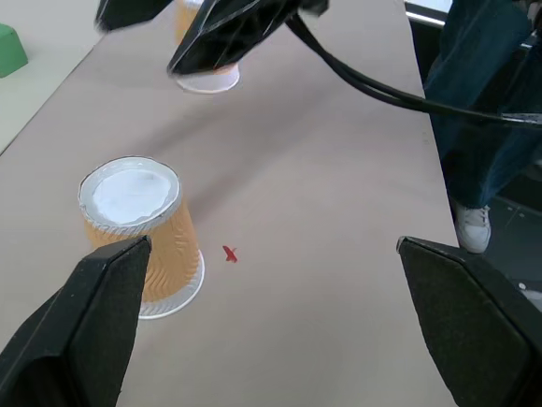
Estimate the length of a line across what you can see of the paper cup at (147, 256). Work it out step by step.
True size ≈ 10.4 cm
Endpoints: (118, 159), (165, 315)
Size in the image = √((165 − 118)² + (315 − 159)²) = 163 px
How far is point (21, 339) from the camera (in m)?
0.061
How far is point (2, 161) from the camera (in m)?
0.323
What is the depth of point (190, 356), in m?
0.226
